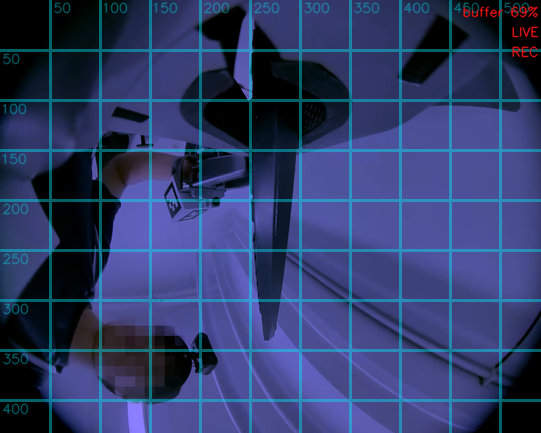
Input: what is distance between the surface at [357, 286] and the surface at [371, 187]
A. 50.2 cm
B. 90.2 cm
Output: A
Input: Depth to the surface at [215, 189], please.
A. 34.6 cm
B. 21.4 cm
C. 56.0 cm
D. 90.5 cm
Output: B
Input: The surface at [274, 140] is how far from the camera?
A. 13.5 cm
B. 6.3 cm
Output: B
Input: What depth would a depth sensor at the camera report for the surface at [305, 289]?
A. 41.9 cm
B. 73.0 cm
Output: B
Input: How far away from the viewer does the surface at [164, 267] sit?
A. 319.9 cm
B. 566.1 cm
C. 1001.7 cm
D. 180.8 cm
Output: D
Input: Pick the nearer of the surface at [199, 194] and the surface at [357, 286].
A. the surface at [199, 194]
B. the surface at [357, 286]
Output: A
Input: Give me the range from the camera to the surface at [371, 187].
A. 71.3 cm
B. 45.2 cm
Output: B
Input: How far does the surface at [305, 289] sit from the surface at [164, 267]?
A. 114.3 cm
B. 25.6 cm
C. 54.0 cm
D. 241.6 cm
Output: D
